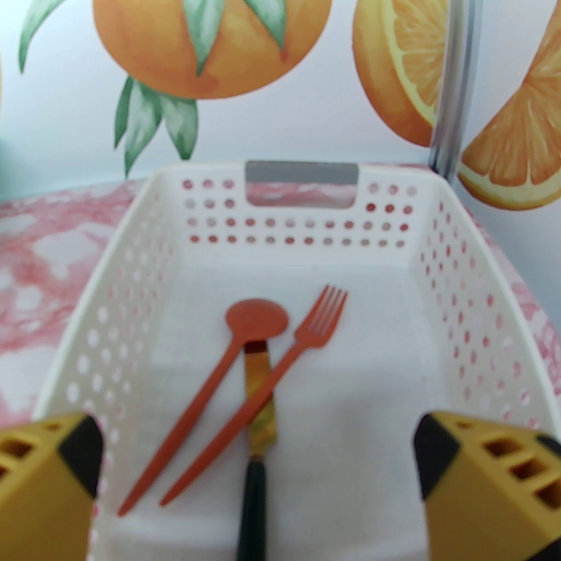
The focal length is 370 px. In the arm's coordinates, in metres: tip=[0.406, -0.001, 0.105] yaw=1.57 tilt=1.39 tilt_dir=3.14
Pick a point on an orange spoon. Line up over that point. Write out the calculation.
Orange spoon: pixel (252, 320)
Going straight down, the gripper lands at: (266, 511)
Gap right in the picture ≈ -0.007 m
Gap up in the picture ≈ 0.126 m
Picture right, in the arm's axes = (cos(yaw), sin(yaw)) = (cos(1.57), sin(1.57)) = (0.001, 1.000)
Picture up, in the arm's axes = (-sin(yaw), cos(yaw)) = (-1.000, 0.001)
Move = gap right × picture right + gap up × picture up = -0.007 × (0.001, 1.000) + 0.126 × (-1.000, 0.001) = (-0.126, -0.007) m
New position = tip + move = (0.406, -0.001) + (-0.126, -0.007) = (0.280, -0.008) m
Length of the move = √((-0.126)² + (-0.007)²) = 0.126 m
Lined up before moving (within 0.02 m)? 0.126 ≥ 0.02, so no
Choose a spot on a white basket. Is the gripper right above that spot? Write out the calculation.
White basket: pixel (432, 332)
Going straight down, the gripper lands at: (266, 511)
Gap right in the picture ≈ 0.117 m
Gap up in the picture ≈ 0.111 m
Picture right, in the arm's axes = (cos(yaw), sin(yaw)) = (cos(1.57), sin(1.57)) = (0.001, 1.000)
Picture up, in the arm's axes = (-sin(yaw), cos(yaw)) = (-1.000, 0.001)
Move = gap right × picture right + gap up × picture up = 0.117 × (0.001, 1.000) + 0.111 × (-1.000, 0.001) = (-0.111, 0.117) m
New position = tip + move = (0.406, -0.001) + (-0.111, 0.117) = (0.295, 0.116) m
Length of the move = √((-0.111)² + 0.117²) = 0.161 m
Lined up (within 0.02 m)? 0.161 ≥ 0.02, so no
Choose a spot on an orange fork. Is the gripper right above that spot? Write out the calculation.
Orange fork: pixel (315, 330)
Going straight down, the gripper lands at: (266, 511)
Gap right in the picture ≈ 0.034 m
Gap up in the picture ≈ 0.118 m
Picture right, in the arm's axes = (cos(yaw), sin(yaw)) = (cos(1.57), sin(1.57)) = (0.001, 1.000)
Picture up, in the arm's axes = (-sin(yaw), cos(yaw)) = (-1.000, 0.001)
Move = gap right × picture right + gap up × picture up = 0.034 × (0.001, 1.000) + 0.118 × (-1.000, 0.001) = (-0.118, 0.034) m
New position = tip + move = (0.406, -0.001) + (-0.118, 0.034) = (0.288, 0.033) m
Length of the move = √((-0.118)² + 0.034²) = 0.123 m
Lined up (within 0.02 m)? 0.123 ≥ 0.02, so no
